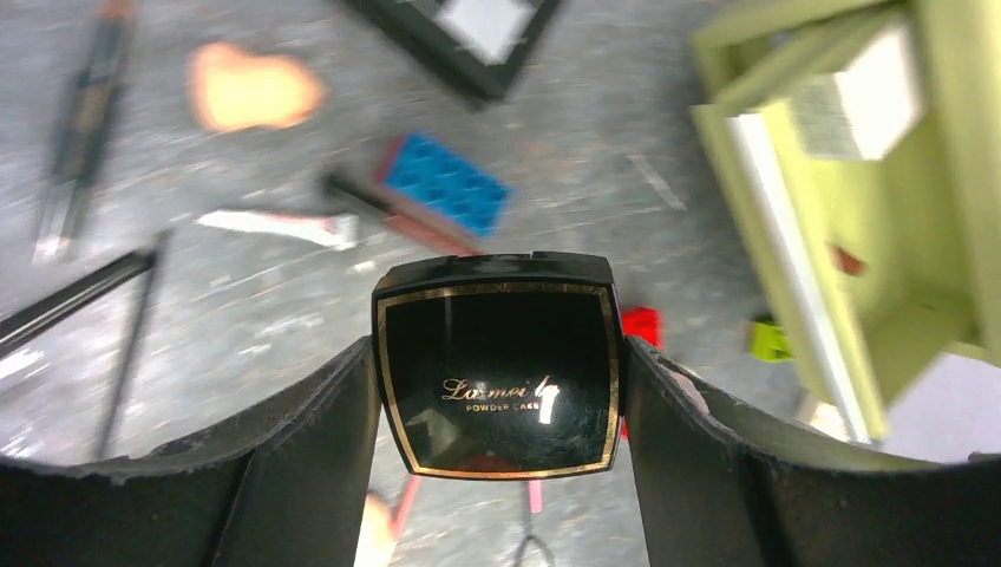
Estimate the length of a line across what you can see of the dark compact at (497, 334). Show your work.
Real span ≈ 6.2 cm
Opposite edges: (493, 255), (505, 478)
Apparent span = √((505 - 493)² + (478 - 255)²) = 223 px
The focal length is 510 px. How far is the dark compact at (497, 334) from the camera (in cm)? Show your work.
Distance from the camera = focal length · real span / apparent span = 510 · 6.2 / 223 = 14.2 cm
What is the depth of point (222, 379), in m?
0.276
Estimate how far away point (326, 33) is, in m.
0.269
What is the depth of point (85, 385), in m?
0.250
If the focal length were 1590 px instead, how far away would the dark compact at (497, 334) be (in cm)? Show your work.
Distance from the camera = focal length · real span / apparent span = 1590 · 6.2 / 223 = 44.2 cm
